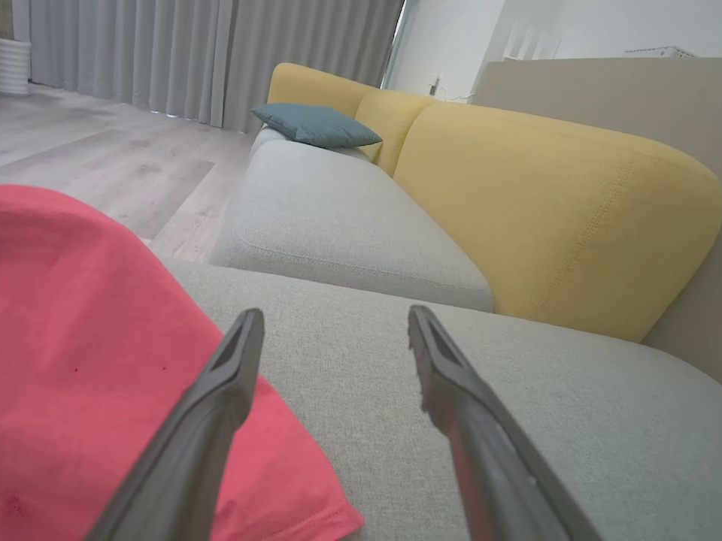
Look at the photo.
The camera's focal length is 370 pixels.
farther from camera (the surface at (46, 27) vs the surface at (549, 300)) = The surface at (46, 27).
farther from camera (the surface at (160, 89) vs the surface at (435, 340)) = The surface at (160, 89).
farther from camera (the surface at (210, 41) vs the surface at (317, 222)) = The surface at (210, 41).
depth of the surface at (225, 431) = 2.9 inches.
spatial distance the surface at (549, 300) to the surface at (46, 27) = 163.7 inches.
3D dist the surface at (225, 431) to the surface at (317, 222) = 26.0 inches.
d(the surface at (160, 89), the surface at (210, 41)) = 23.9 inches.
